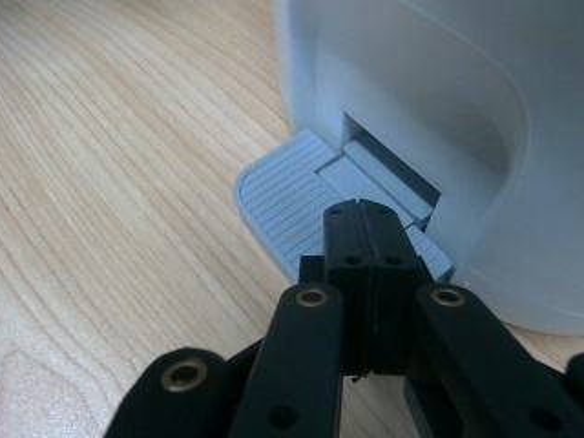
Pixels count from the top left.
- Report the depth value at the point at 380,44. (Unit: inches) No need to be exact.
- Estimated at 3in.
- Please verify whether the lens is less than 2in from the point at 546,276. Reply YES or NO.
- NO
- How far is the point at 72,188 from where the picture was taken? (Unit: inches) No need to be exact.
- I'd estimate 6in.
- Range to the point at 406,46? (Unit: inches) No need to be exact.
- It's 3in away.
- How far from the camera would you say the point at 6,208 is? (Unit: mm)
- Depth: 141mm.
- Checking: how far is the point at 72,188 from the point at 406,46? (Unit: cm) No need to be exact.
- They're about 12cm apart.
